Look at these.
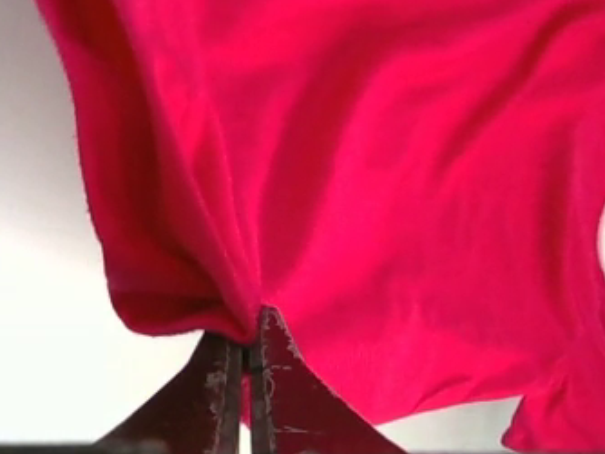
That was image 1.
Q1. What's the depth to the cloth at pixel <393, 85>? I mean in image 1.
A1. ~13.8 inches

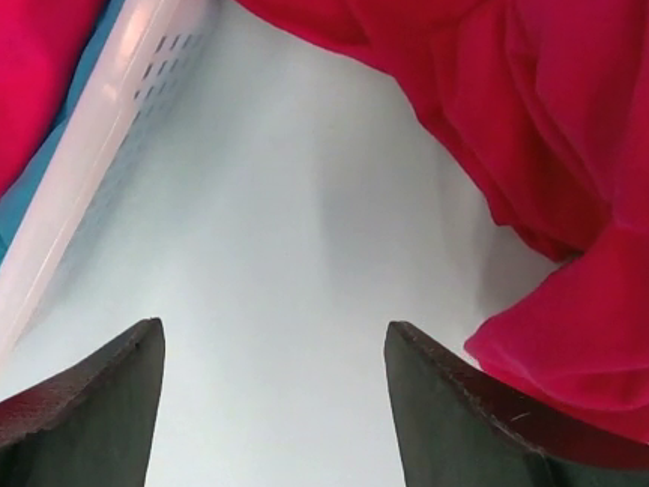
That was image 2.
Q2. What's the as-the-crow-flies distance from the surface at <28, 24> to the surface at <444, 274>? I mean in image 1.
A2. ~10.2 inches

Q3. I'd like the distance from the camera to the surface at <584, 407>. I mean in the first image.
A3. ~20.2 inches

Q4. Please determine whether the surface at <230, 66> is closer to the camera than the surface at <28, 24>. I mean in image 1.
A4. No

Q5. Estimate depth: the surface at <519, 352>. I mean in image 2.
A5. ~6.6 inches

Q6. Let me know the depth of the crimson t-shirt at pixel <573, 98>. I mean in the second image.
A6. ~5.4 inches

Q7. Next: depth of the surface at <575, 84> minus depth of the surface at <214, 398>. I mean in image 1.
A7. ~14.9 inches

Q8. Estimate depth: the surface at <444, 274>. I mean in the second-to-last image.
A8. ~16.0 inches

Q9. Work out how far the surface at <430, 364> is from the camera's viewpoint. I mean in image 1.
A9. ~15.7 inches

